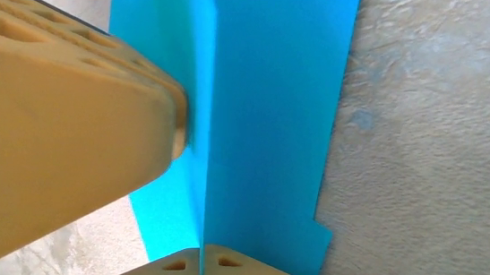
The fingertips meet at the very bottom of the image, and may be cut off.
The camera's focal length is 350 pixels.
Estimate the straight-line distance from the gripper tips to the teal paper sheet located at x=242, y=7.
roughly 64 millimeters

